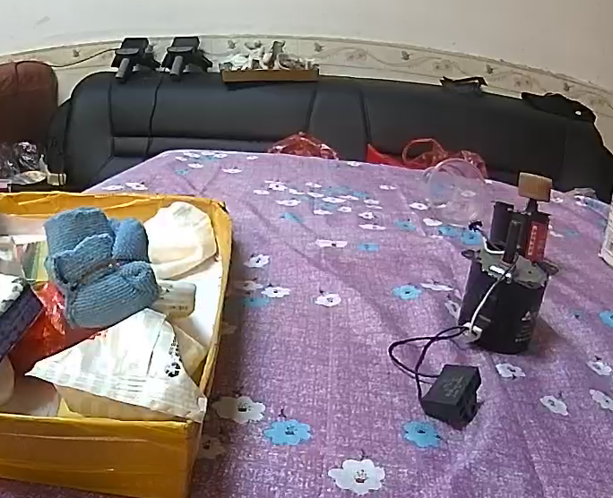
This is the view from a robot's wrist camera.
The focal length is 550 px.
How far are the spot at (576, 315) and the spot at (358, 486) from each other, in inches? I'd say 11.9 in.
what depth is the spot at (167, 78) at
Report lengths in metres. The depth is 1.747 m.
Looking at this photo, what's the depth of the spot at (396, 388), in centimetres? The camera is 31.0 cm from the spot at (396, 388).
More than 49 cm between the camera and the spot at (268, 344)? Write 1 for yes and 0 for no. 0
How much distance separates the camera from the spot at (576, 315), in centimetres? The depth is 43.7 cm.
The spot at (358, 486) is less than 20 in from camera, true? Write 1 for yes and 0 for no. 1
